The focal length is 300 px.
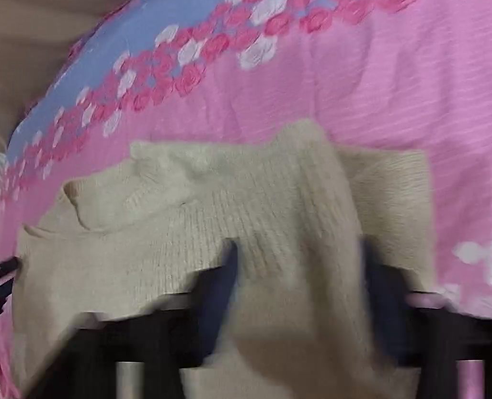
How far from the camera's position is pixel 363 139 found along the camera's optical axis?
16.5cm

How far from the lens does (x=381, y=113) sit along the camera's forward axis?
0.534 ft

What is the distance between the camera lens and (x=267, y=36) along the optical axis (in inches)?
8.86

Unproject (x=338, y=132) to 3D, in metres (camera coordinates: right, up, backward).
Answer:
(0.057, 0.042, -0.174)

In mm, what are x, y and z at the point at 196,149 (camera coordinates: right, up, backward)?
(-37, 36, -213)

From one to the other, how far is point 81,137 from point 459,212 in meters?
0.430

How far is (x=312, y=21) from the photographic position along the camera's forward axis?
0.676ft

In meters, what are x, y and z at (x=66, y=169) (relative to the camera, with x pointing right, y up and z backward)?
(-0.261, 0.035, -0.366)

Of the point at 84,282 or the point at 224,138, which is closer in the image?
the point at 224,138

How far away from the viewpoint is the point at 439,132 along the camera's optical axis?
141 mm

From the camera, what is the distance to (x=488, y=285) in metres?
0.109

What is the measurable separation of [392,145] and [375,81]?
0.048 meters

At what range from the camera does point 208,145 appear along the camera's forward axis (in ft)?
0.690

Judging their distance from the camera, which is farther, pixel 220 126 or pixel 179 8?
pixel 179 8

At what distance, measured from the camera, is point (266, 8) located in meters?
0.237

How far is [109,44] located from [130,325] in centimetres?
50.6

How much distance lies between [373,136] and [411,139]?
0.024 metres

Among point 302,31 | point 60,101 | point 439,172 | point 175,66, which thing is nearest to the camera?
point 439,172

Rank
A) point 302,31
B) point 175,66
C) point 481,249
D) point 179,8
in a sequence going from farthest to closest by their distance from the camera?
point 179,8 > point 175,66 > point 302,31 > point 481,249

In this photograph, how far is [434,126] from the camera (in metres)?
0.143

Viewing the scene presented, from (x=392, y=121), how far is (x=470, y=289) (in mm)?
109

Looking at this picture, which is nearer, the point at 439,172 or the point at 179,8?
the point at 439,172
